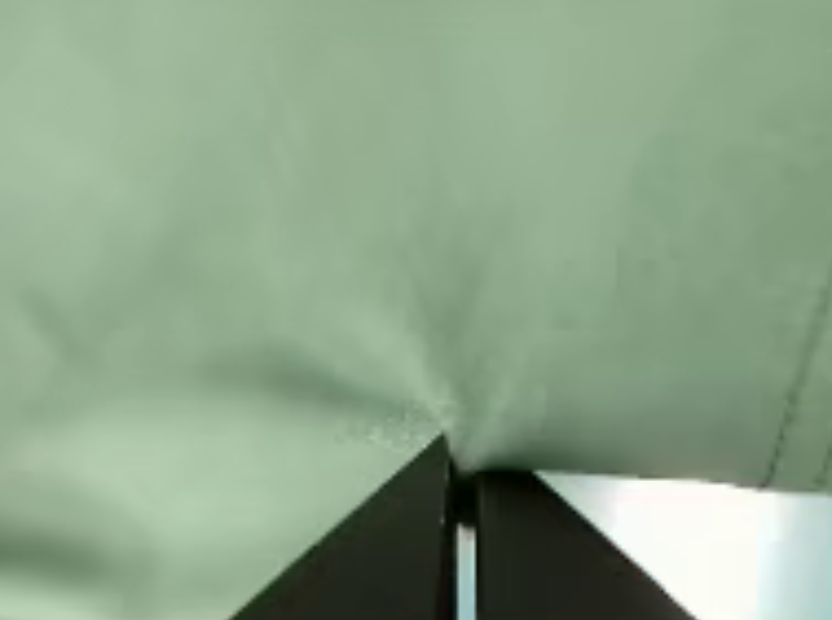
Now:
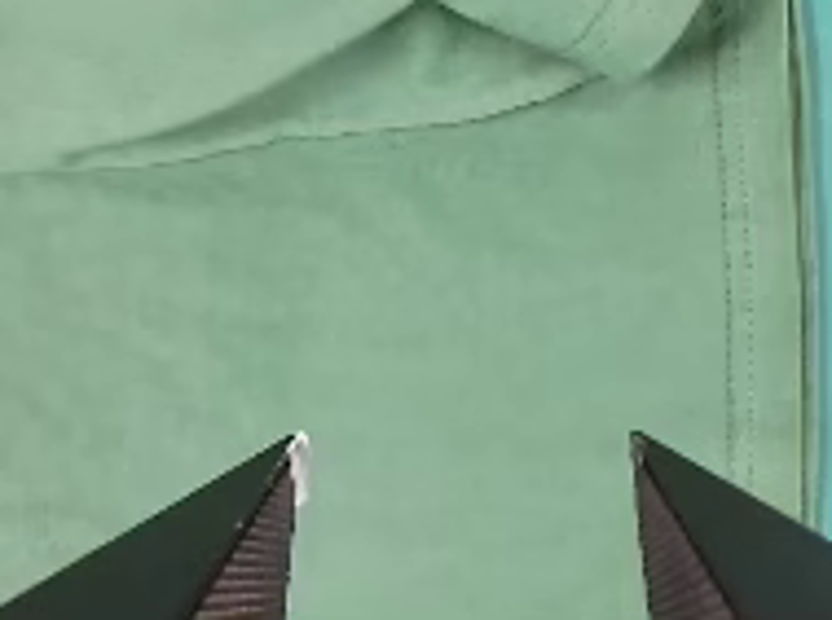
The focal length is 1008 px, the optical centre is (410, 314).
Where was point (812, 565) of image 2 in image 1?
on the gripper
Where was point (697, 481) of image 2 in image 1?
on the gripper
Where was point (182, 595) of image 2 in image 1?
on the gripper
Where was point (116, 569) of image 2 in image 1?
on the gripper
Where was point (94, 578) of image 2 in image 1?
on the gripper
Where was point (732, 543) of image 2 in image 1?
on the gripper
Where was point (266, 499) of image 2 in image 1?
on the gripper
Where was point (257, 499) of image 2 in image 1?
on the gripper
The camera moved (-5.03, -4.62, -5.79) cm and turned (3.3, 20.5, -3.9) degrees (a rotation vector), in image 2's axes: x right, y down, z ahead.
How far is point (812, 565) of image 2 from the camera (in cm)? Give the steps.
In image 1: it moves with the camera, so can't triangulate
Estimated depth ≈ 12.2 cm
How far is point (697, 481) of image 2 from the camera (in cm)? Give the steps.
In image 1: it moves with the camera, so can't triangulate
Estimated depth ≈ 15.1 cm
